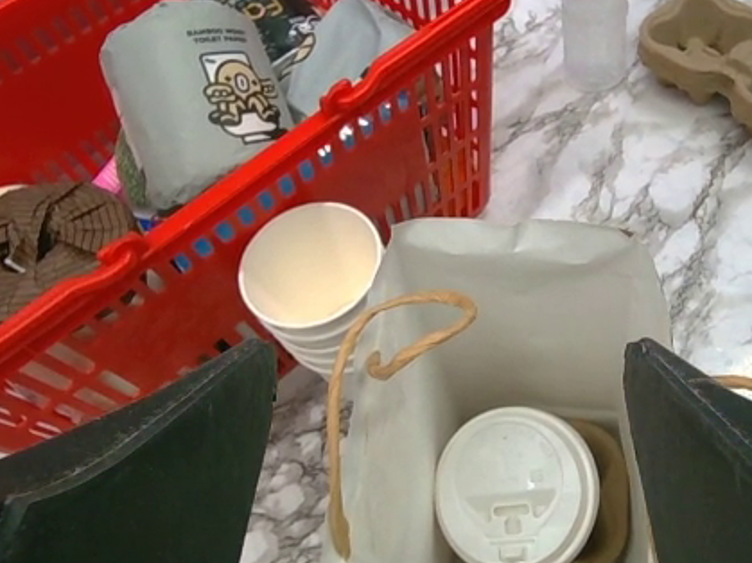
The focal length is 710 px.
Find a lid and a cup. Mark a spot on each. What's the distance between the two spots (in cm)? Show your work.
Lid: at (517, 476), depth ≈ 37.4 cm
Cup: at (306, 273), depth ≈ 43.3 cm
Offset in the image plane ≈ 16.6 cm
Depth offset = 43.3 − 37.4 = 5.9 cm
Distance = √(offset in the image plane² + depth offset²) = √(16.6² + 5.9²) = 17.6 cm
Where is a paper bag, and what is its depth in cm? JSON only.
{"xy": [557, 294], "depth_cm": 33.2}
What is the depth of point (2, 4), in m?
0.530
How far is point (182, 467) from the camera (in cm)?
10.3
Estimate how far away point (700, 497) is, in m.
0.101
